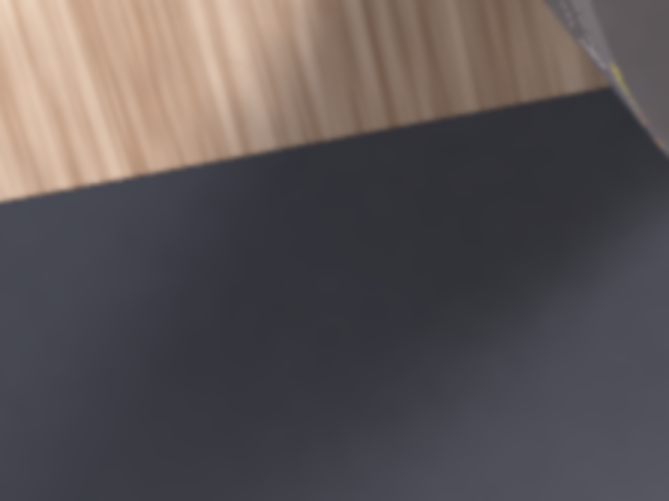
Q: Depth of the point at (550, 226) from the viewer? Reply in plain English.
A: The point at (550, 226) appears at a camera distance of 15.8 centimetres.
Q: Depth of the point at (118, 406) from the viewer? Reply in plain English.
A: The point at (118, 406) appears at a camera distance of 16.5 centimetres.
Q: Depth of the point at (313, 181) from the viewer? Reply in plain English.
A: The point at (313, 181) appears at a camera distance of 15.7 centimetres.
